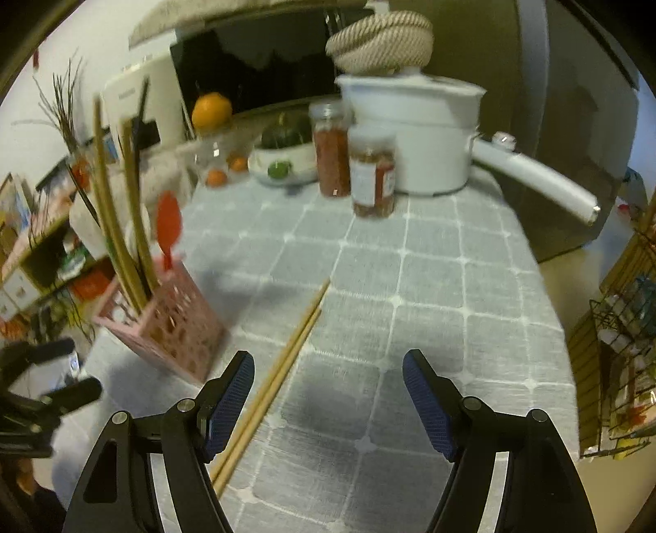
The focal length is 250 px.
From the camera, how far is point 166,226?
122 mm

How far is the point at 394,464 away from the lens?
148 millimetres

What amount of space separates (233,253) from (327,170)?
0.18m

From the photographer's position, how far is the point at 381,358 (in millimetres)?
207

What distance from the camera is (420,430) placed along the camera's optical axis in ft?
0.53

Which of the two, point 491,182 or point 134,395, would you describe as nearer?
point 134,395

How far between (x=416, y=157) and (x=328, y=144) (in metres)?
0.12

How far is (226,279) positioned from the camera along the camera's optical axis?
11.28 inches

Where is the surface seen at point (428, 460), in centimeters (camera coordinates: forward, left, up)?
(14.5, -7.3, -12.8)

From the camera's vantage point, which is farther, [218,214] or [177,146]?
[177,146]

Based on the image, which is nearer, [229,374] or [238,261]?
[229,374]

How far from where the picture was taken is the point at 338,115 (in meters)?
0.27

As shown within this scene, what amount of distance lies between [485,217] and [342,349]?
28.1 cm

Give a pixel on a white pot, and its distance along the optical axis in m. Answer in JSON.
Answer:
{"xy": [414, 135], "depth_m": 0.268}

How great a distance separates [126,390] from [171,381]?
7.3 cm

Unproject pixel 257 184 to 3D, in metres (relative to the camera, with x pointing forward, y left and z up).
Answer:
(0.429, 0.135, 0.193)

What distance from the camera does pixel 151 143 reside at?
442mm

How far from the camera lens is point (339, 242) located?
1.002ft
